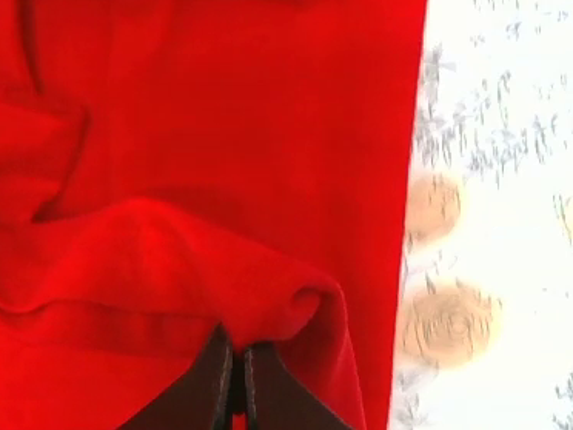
[INFO] point 154,309 vs point 267,370 nearer: point 267,370
[INFO] point 17,133 range from camera (cm): 17.6
[INFO] measured depth of point 22,57 (cm): 17.6
